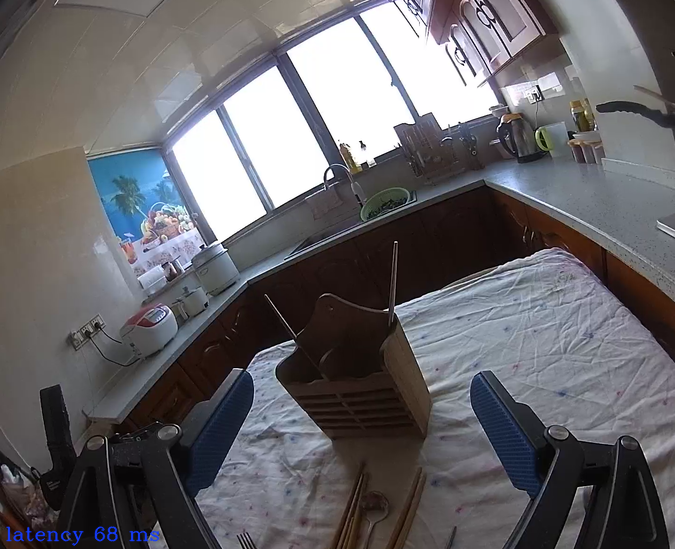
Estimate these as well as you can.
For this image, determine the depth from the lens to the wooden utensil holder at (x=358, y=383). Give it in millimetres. approx. 284 millimetres
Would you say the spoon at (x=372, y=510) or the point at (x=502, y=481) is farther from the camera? the spoon at (x=372, y=510)
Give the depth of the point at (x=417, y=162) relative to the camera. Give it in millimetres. approx. 1581 millimetres
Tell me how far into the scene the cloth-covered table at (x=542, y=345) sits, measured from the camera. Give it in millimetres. approx. 310 millimetres
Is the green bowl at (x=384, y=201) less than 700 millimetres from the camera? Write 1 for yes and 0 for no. 0
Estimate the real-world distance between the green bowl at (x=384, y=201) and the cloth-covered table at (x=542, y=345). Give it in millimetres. approx. 1475 millimetres
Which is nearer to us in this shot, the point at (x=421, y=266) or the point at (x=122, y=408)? the point at (x=122, y=408)
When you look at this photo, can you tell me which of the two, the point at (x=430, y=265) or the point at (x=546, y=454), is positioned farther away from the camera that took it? the point at (x=430, y=265)
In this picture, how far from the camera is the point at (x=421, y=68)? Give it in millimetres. approx. 1637 millimetres
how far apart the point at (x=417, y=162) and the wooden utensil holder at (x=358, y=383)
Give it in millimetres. approx. 1576 millimetres
